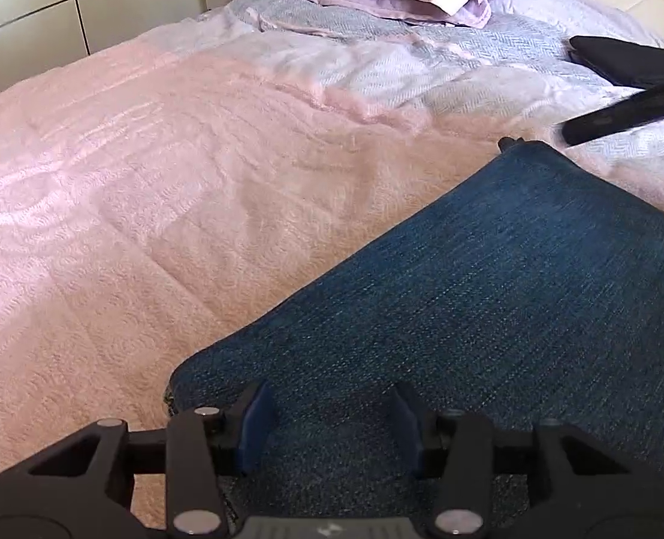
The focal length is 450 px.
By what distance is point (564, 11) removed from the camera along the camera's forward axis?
0.832 metres

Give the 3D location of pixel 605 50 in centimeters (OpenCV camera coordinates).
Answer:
(54.7, -45.7, 70.0)

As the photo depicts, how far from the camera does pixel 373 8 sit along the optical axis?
0.985m

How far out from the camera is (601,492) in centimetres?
6.1

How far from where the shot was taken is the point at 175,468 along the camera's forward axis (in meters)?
0.079

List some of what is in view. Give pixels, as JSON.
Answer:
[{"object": "pink bed", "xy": [109, 215]}, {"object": "folded blue garment", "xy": [547, 312]}]

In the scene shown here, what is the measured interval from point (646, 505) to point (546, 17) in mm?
1084

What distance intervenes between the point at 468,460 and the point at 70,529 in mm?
75

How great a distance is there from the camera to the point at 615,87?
0.592m

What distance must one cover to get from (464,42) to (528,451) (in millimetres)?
863

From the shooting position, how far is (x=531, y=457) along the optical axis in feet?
0.294

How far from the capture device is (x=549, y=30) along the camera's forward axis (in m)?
0.790

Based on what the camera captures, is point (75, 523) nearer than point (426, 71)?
Yes

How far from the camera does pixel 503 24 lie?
2.695 ft

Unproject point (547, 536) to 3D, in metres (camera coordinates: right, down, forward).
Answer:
(0.033, 0.040, 0.054)

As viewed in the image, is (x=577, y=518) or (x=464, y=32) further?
(x=464, y=32)

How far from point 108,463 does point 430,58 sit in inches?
30.94
